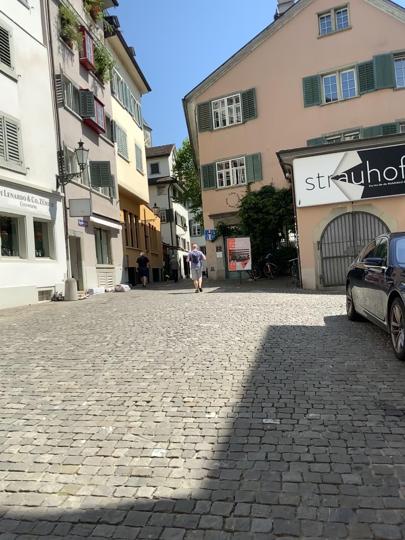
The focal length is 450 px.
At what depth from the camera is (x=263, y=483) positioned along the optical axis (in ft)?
7.93

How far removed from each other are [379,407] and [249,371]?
1.45 meters

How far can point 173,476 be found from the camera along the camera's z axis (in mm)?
2520

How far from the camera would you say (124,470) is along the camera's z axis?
2.61 m

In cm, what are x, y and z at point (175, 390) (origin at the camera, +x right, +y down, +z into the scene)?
(-26, 110, 407)

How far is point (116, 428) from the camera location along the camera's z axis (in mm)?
3234

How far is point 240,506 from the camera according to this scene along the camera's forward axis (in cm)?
222

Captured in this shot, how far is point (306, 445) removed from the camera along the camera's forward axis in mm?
2828

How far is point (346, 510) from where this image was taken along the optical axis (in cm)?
215

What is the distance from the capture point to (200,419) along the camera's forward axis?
10.9 ft

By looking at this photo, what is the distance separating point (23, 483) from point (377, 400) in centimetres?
260

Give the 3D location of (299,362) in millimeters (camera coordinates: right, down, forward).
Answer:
(1019, 999, 4766)

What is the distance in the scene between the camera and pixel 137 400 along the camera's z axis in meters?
3.81

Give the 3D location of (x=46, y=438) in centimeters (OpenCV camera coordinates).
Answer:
(-110, 119, 316)
